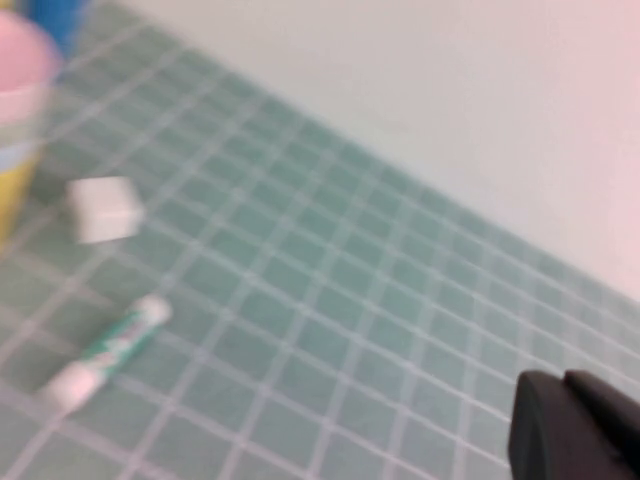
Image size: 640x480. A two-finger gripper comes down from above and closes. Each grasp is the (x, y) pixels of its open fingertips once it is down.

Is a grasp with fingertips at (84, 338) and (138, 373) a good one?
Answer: Yes

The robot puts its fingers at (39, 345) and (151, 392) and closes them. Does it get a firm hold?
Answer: Yes

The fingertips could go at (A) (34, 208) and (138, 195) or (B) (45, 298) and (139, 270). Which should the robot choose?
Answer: A

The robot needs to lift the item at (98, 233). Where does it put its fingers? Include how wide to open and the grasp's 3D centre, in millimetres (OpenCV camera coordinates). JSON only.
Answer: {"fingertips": [[53, 223], [136, 213]], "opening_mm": 58, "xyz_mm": [-152, -22, 428]}

